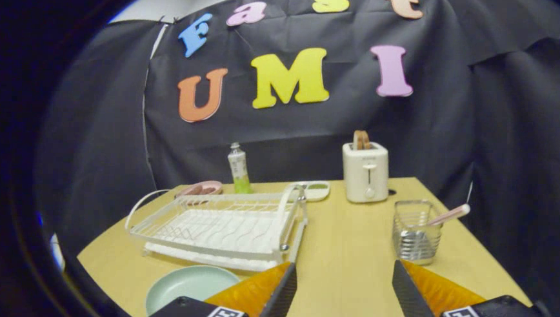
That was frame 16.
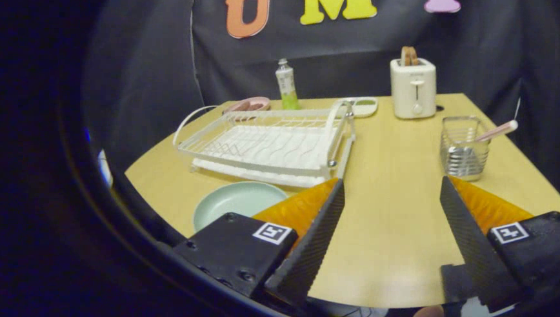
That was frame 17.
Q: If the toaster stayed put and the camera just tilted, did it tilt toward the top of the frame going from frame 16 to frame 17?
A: no
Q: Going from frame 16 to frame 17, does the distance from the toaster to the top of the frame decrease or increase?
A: decrease
